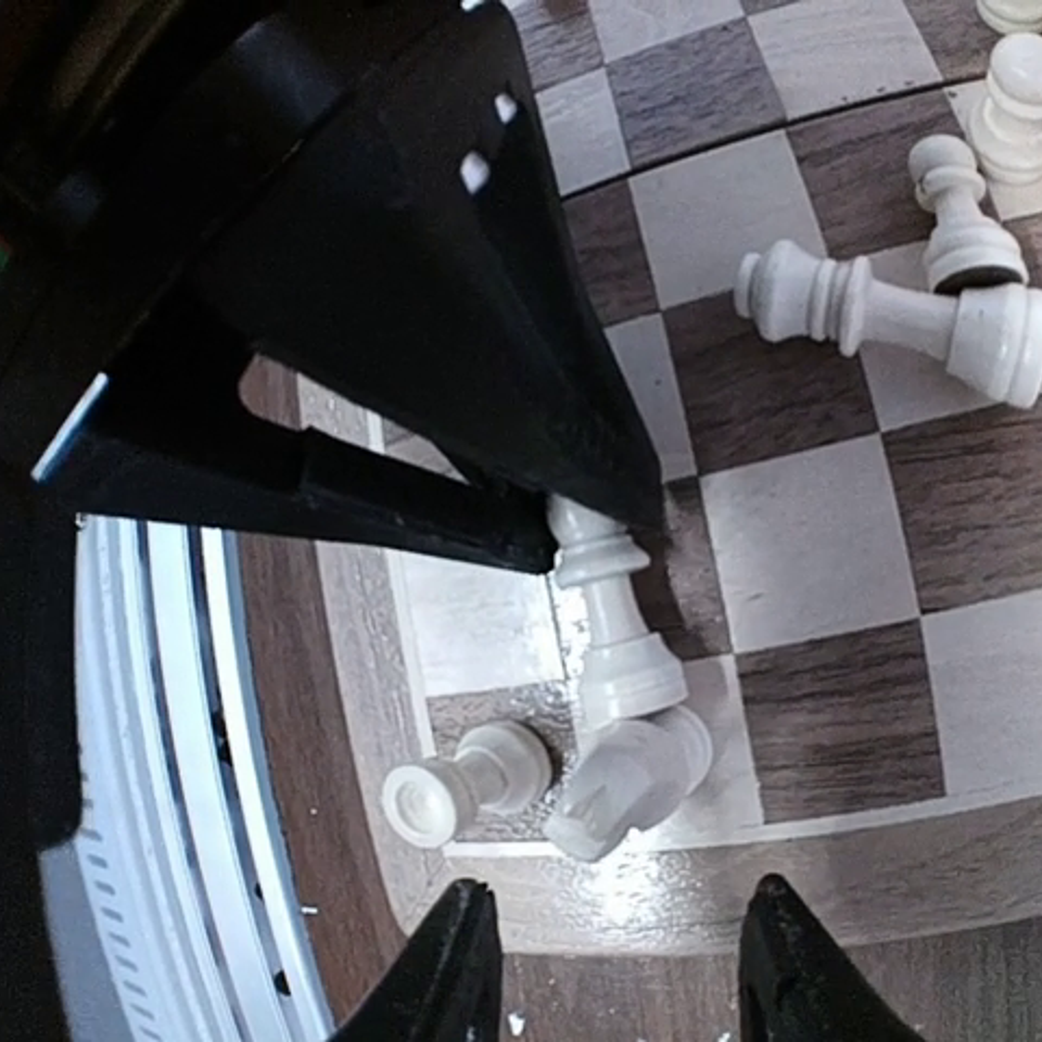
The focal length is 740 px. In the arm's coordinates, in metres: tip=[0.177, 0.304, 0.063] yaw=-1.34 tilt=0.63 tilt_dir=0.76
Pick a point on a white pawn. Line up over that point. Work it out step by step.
White pawn: pixel (1012, 131)
Spot straight below the gripper: (673, 848)
Error right in the image ≈ 0.064 m
Error up in the image ≈ 0.112 m
Image right, in the arm's axes = (cos(yaw), sin(yaw)) = (cos(-1.34), sin(-1.34)) = (0.229, -0.973)
Image up, in the arm's axes = (-sin(yaw), cos(yaw)) = (0.973, 0.229)
Move = error right × image right + error up × image up = 0.064 × (0.229, -0.973) + 0.112 × (0.973, 0.229) = (0.124, -0.037) m
Goal = tip + move = (0.177, 0.304) + (0.124, -0.037) = (0.301, 0.267) m
Distance to move = √(0.124² + (-0.037)²) = 0.129 m
Lined up already (within 0.02 m)? 0.129 ≥ 0.02, so no
